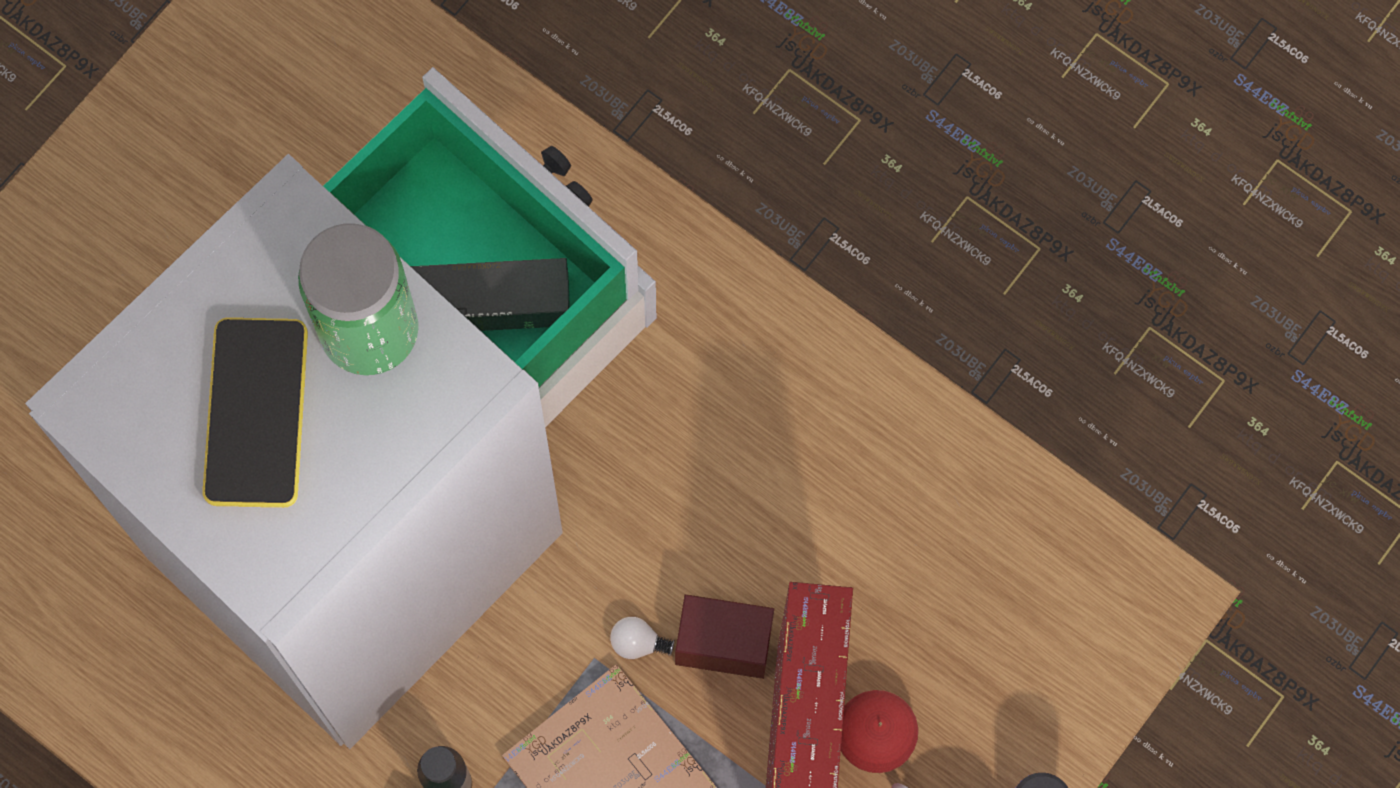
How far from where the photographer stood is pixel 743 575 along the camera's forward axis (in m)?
2.639

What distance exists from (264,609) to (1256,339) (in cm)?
170.4

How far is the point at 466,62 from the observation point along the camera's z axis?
2780mm

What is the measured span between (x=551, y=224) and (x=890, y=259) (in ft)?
4.169

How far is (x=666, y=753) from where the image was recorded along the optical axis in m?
2.572

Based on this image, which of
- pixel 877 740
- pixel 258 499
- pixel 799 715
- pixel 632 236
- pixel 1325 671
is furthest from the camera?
pixel 1325 671

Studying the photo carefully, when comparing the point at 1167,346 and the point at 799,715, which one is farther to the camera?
the point at 1167,346

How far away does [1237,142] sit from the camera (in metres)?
3.538

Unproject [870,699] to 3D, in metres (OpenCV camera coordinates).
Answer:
(0.154, 0.276, 2.546)

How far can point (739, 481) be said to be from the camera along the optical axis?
104.90 inches

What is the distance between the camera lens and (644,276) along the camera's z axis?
2337 millimetres

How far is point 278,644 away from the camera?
2.113m

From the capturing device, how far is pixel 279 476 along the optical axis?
7.004ft

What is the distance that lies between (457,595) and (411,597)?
0.138m

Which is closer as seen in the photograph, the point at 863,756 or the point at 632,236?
the point at 863,756

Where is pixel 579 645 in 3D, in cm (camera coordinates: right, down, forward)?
(-11.2, 23.4, 262.0)

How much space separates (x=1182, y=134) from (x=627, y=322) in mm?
1372
